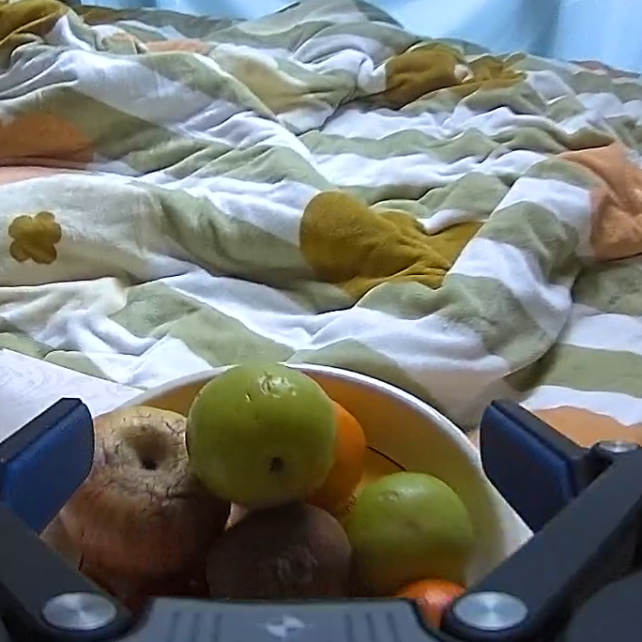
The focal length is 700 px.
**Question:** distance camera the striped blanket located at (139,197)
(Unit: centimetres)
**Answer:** About 75.2 centimetres

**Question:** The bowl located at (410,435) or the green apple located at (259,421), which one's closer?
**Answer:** The green apple

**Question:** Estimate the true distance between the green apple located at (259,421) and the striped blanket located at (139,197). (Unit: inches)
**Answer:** About 21.9 inches

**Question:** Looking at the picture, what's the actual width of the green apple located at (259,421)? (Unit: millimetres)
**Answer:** About 51 millimetres

